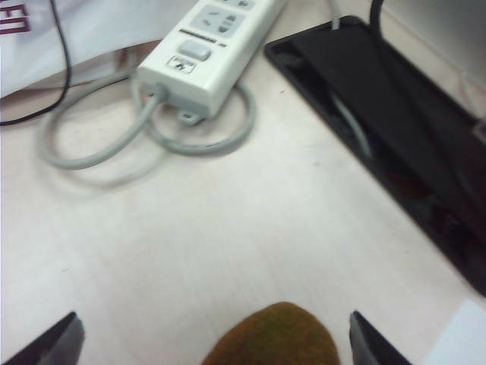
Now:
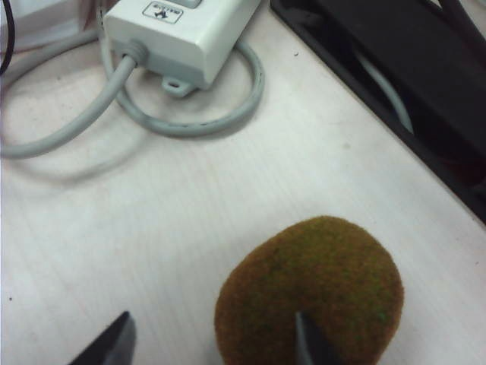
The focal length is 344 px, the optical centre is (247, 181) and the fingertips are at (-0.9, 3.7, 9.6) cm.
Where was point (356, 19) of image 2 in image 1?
[330, 64]
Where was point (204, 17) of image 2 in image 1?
[211, 68]
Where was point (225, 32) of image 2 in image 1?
[227, 77]
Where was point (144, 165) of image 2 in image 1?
[162, 176]
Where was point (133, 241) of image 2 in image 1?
[153, 232]
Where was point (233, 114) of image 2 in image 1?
[231, 138]
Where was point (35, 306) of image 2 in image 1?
[83, 275]
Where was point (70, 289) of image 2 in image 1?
[107, 264]
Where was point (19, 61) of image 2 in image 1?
[69, 95]
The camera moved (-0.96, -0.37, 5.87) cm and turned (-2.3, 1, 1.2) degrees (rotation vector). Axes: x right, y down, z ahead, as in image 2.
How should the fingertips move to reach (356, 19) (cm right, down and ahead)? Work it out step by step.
In image 1: (330, 64)
Lens distortion: small
Without the rotation = (330, 64) rotated by (2.3, -1, -1.2) degrees = (322, 47)
Shift in x = 322 - 356 = -34 px
Pixels from centre = 322 - 247 = 75 px
Depth = (focal length × move right - pixels from centre × move ahead) / shift = (344 × (-0.96) - 75 × 5.87) / (-34) = (-330.24 - 440.25) / (-34) = -770.49 / (-34) = 22.7 cm
Right of the camera ≈ 7.1 cm
Down from the camera ≈ -10.5 cm
Offset = (right, down, depth) - fingertips = (7.1, -10.5, 22.7) - (-0.9, 3.7, 9.6) = (8.0, -14.2, 13.1) cm
Would the fingertips close on that exact spot? no
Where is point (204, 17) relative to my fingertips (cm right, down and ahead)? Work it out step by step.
In image 1: (211, 68)
Lens distortion: small
Without the rotation = (211, 68) rotated by (2.3, -1, -1.2) degrees = (202, 53)
Shift in y = 53 - 17 = 36 px
Pixels from centre = 53 - 181 = -128 px
Depth = (focal length × move down - pixels from centre × move ahead) / shift = (344 × (-0.37) - (-128) × 5.87) / 36 = (-127.28 - (-751.36)) / 36 = 624.08 / 36 = 17.3 cm
Right of the camera ≈ -2.1 cm
Down from the camera ≈ -8.1 cm
Offset = (right, down, depth) - fingertips = (-2.1, -8.1, 17.3) - (-0.9, 3.7, 9.6) = (-1.2, -11.8, 7.7) cm
Would the fingertips close on that exact spot? no
